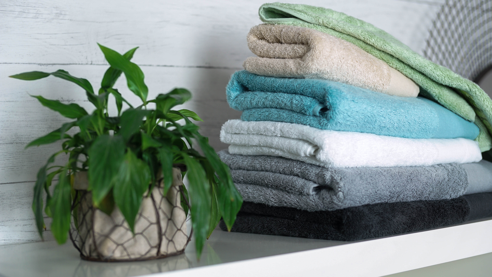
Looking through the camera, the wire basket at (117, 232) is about 0.69 m away.
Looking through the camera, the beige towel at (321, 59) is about 0.82 m away.
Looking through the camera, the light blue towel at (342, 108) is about 0.79 m away.
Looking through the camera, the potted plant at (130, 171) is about 0.64 m away.
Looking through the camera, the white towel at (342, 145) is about 0.79 m away.
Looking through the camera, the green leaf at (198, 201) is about 0.65 m away.
